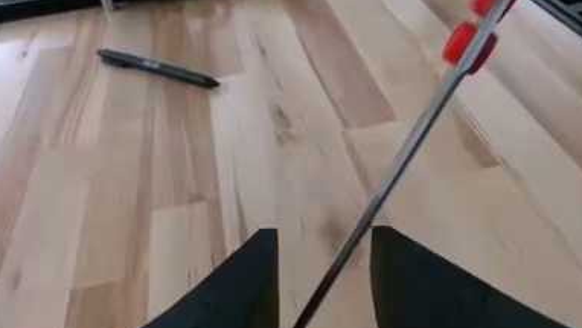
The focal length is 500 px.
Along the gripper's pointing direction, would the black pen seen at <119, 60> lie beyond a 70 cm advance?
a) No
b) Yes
a)
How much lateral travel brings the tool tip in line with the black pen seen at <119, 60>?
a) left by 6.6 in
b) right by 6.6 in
a)
